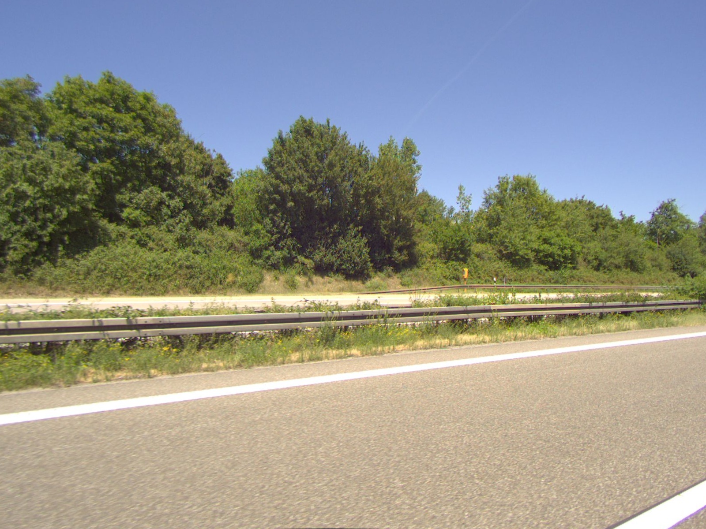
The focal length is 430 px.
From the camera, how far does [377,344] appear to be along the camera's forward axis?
8499mm

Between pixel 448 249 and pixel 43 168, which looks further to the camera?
pixel 448 249

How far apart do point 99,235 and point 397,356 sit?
26715 mm

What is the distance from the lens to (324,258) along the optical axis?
1367 inches

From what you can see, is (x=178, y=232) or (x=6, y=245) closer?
(x=6, y=245)

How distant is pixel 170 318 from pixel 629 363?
25.1ft

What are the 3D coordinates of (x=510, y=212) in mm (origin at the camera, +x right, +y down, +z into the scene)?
(17778, -5659, 50301)

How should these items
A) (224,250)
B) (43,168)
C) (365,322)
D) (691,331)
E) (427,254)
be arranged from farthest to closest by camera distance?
1. (427,254)
2. (224,250)
3. (43,168)
4. (691,331)
5. (365,322)

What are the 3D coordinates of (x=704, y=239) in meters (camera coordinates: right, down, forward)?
(57.72, -3.91, 74.59)

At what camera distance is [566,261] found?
52.8 metres

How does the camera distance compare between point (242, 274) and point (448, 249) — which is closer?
point (242, 274)

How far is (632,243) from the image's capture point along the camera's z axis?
6185 cm

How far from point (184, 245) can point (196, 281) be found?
3.53 meters

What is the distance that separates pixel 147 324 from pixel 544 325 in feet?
30.8

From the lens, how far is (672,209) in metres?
73.9

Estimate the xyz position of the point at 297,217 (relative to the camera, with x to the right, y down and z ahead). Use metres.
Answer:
(-4.37, -3.48, 33.70)

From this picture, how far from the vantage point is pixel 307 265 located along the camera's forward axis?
33228mm

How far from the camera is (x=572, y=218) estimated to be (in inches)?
2286

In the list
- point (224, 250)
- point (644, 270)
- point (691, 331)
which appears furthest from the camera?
point (644, 270)

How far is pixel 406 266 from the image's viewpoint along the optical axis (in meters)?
40.6

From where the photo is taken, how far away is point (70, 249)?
25.5 m

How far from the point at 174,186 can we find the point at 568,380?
3311cm

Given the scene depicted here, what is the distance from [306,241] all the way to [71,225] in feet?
52.9
